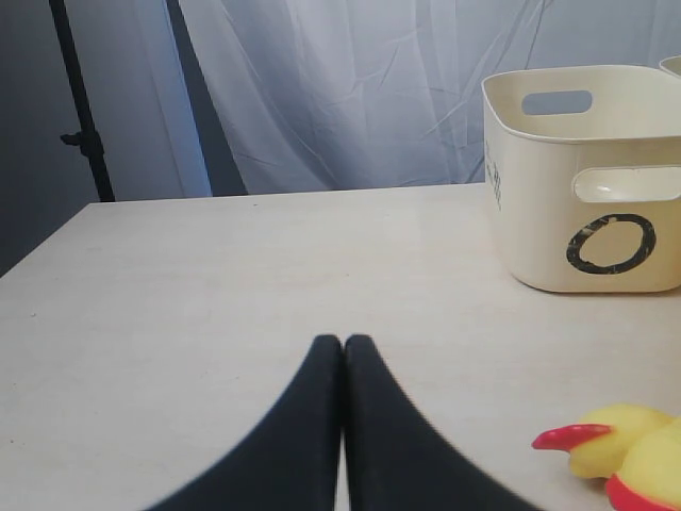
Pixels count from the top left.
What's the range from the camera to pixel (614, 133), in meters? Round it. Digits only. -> 0.58
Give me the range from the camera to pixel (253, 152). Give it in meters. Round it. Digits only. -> 0.98
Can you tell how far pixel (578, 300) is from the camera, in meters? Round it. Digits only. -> 0.45
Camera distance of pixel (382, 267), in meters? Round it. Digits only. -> 0.52
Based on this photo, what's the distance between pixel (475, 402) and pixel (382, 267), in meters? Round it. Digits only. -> 0.19
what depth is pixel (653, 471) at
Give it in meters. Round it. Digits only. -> 0.25
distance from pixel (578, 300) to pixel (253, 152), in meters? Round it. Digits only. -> 0.67
